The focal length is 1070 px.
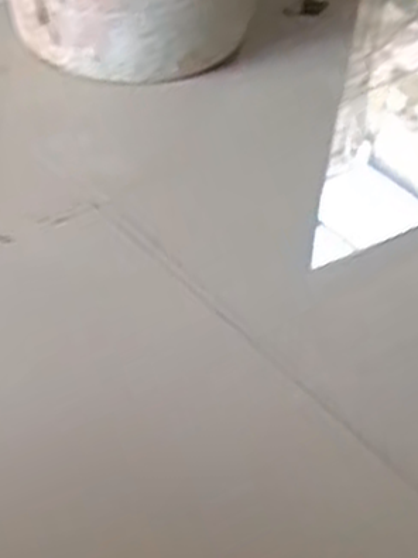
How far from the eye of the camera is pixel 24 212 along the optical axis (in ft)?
2.243

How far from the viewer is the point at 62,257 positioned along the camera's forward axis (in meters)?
0.663

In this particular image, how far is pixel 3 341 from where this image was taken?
0.621m

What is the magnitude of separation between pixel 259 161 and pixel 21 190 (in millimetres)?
190

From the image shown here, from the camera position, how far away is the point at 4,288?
647 mm

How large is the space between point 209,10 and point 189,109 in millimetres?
79

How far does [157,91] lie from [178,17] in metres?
0.070

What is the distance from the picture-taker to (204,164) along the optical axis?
775 millimetres

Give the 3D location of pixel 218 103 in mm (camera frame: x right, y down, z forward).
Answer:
(7, -131, 804)

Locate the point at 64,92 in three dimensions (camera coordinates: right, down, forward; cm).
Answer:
(-10.8, -14.0, 79.2)

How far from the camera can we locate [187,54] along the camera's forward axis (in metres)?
0.788

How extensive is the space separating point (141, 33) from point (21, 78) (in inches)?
4.25

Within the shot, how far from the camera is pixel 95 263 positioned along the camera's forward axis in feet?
2.162

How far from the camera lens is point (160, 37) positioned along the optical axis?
75.9 centimetres

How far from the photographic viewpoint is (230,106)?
0.802 meters

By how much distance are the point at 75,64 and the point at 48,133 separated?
6.2cm

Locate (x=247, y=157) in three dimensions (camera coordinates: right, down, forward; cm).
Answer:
(2.8, -9.0, 79.3)

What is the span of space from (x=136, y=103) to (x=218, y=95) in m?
0.063
